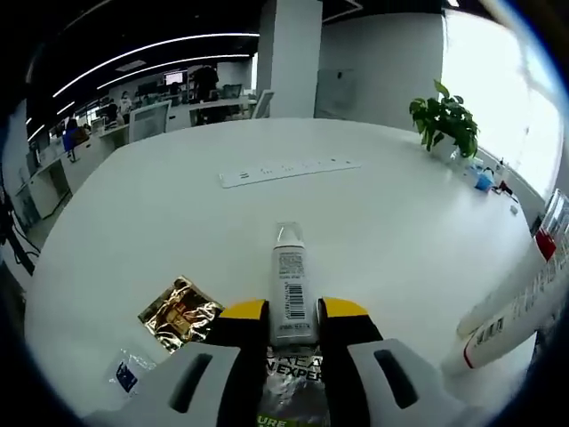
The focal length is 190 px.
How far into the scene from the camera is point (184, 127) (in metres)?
1.687

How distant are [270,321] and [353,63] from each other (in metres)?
3.370

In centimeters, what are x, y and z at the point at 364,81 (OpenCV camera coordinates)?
(115.1, -198.7, 214.4)

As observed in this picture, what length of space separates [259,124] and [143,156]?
43.2cm

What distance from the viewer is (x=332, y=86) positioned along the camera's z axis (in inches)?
106.82

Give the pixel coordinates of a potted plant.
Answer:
[444, 120]

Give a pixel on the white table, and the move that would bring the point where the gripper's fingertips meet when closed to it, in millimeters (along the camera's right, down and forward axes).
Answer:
(178, 222), offset (-137, -39, 87)

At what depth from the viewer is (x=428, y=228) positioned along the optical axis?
23.1 centimetres

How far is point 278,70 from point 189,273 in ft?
9.126

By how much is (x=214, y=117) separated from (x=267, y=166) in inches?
126.03

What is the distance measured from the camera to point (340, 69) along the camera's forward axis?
7.918 feet

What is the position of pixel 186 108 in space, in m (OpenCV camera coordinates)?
(-1.157, -1.199, 1.663)

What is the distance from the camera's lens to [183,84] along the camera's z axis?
320.7cm

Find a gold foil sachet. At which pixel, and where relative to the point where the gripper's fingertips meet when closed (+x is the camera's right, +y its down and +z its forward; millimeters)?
(180, 313), offset (-86, 32, -3)

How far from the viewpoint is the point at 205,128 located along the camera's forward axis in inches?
24.76

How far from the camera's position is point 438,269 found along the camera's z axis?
16.9 centimetres

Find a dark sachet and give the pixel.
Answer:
(292, 391)

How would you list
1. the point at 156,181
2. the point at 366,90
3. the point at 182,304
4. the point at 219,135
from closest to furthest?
the point at 182,304 → the point at 156,181 → the point at 219,135 → the point at 366,90

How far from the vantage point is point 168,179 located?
30.2 centimetres

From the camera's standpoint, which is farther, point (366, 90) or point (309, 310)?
point (366, 90)

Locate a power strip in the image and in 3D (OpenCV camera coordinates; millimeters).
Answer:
(289, 171), at (2, -77, 336)

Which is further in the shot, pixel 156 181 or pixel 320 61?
pixel 320 61

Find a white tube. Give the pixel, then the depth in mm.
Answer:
[290, 283], 114 mm
